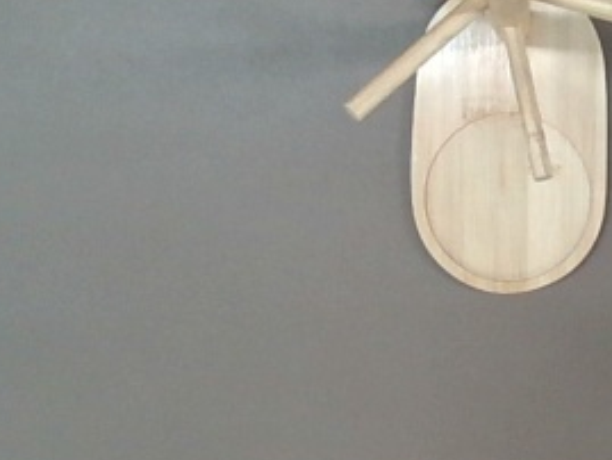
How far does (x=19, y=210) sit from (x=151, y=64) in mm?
152

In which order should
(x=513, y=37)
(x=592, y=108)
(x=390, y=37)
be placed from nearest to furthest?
(x=513, y=37), (x=592, y=108), (x=390, y=37)

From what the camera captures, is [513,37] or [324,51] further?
[324,51]

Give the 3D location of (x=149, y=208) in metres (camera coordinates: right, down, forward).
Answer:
(-0.112, -0.016, 0.688)

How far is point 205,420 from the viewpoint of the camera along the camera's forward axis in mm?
702

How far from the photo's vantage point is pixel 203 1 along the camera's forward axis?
0.655 metres

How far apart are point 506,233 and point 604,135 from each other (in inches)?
3.83

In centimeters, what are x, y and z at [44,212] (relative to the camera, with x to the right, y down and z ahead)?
(-19.0, -1.2, 70.8)

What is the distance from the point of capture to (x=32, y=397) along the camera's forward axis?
734mm

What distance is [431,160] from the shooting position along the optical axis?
0.621 metres

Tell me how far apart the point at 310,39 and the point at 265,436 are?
0.300 metres

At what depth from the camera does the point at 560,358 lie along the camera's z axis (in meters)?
0.628

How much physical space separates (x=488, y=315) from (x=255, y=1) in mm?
280

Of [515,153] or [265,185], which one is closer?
[515,153]

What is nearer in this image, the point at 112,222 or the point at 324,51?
the point at 324,51

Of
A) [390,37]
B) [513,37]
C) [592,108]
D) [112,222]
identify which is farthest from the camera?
[112,222]

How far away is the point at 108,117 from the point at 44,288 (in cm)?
14.1

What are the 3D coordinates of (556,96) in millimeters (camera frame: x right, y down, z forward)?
(173, -93, 593)

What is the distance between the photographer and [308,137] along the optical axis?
651mm

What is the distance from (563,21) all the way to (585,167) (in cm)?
10.1

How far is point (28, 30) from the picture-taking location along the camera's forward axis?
68.9cm

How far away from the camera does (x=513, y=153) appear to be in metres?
0.606

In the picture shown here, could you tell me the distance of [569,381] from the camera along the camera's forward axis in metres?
0.629
